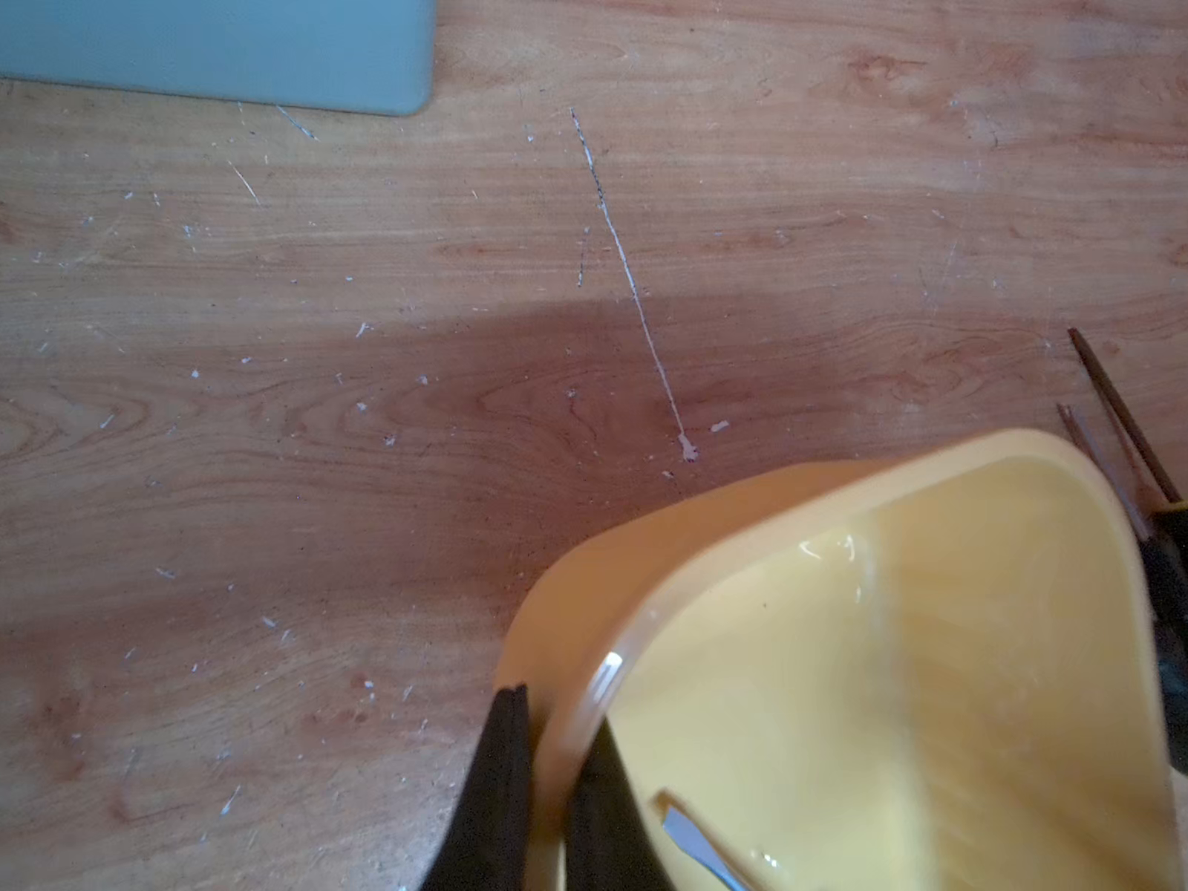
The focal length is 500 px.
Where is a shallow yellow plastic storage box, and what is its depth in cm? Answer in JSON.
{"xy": [857, 644], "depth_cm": 17.5}
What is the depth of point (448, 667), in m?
0.186
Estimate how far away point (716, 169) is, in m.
0.264
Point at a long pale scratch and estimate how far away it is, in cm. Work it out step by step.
Position in the image: (690, 450)
Endpoints: (575, 109), (692, 460)
Size in pixels = √((692 − 575)² + (460 − 109)²) = 370 px
Physical size ≈ 17.5 cm
Depth = focal length × physical size ÷ size in pixels = 500 × 17.5 ÷ 370 = 23.6 cm
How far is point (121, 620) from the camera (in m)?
0.170
